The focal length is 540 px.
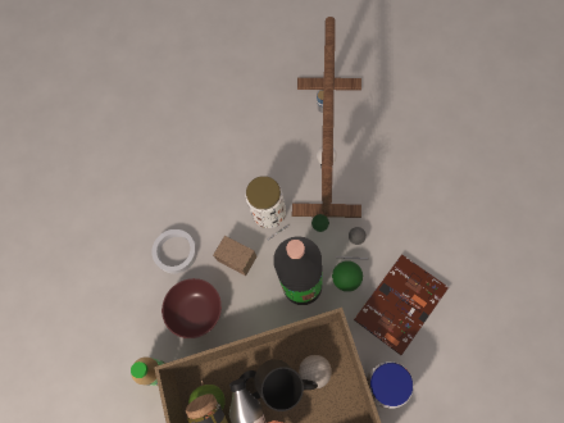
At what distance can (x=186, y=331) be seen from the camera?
1.159 metres

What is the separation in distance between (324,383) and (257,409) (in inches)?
5.76

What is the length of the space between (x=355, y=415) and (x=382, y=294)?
0.256m

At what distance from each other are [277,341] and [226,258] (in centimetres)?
21.0

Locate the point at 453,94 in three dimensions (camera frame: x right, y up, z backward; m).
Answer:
(0.423, 0.289, -1.320)

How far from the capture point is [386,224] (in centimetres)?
122.2

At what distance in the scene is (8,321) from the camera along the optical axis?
1.214 meters

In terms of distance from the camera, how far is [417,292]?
1.149 meters

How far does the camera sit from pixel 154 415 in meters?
1.123

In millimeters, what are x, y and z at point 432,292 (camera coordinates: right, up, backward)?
(325, -176, -1147)

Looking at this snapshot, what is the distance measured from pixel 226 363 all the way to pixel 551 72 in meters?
1.048

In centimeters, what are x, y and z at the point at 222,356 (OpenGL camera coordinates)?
(-12.6, -31.0, -114.5)

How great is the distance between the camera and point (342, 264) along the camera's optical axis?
1.139m

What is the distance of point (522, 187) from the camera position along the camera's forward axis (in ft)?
4.024

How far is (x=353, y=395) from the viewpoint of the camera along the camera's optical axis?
110.3cm

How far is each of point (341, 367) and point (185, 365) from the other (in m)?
0.323

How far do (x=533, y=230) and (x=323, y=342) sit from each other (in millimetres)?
536

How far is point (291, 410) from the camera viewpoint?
1.102 m
